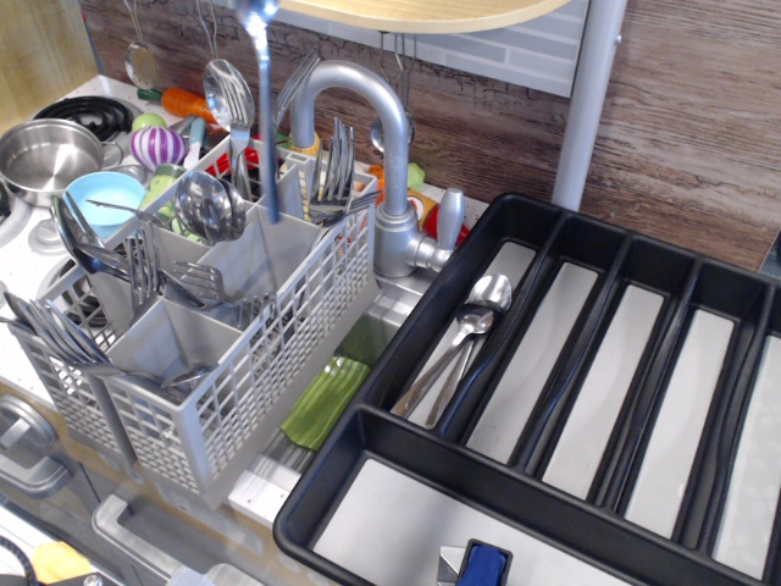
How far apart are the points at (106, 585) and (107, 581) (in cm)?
0.1
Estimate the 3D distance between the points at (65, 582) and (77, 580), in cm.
0.4
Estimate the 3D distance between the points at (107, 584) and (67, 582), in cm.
1.5
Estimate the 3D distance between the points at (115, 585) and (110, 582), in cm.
0.2
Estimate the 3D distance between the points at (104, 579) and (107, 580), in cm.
0.2
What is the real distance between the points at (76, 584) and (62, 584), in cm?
0.5
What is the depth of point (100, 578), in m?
0.276
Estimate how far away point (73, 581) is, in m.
0.275
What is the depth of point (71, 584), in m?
0.275
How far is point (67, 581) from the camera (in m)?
0.275
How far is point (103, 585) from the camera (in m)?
0.274
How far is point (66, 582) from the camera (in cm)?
27.5
